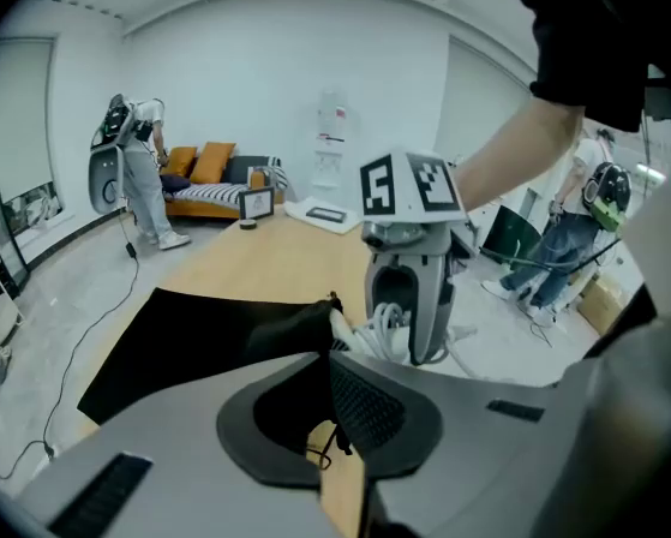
Input: Check: the point at x=244, y=126 nearer than 3 m to camera?
A. No
B. Yes
Output: B
Input: Which is closest to the camera between the point at x=267, y=129 and the point at x=361, y=303?
A. the point at x=267, y=129
B. the point at x=361, y=303
Output: B
Input: From the camera, how far is the point at x=319, y=193?
A. 0.99 m
B. 1.55 m
Output: B
Input: Could you estimate how far the point at x=316, y=186 is from the camera?
A. 0.93 m
B. 1.53 m
Output: B
Input: Could you estimate how far the point at x=300, y=105 is from the camera?
A. 2.06 m
B. 1.35 m
Output: B
Input: What depth would a depth sensor at the camera report for the point at x=295, y=229?
A. 0.56 m
B. 0.88 m
Output: A
